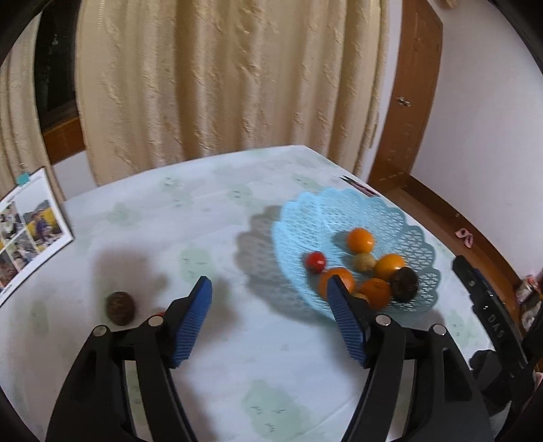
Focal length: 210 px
Estimate the real-world distance between the point at (316, 185) and the point at (342, 51).
Answer: about 64.2cm
What depth does the camera see the lone fruit at (119, 308) at? Don't guess: give not visible if it isn't shown.
Answer: about 16.6cm
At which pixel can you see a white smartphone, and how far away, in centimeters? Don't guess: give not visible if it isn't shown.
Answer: not visible
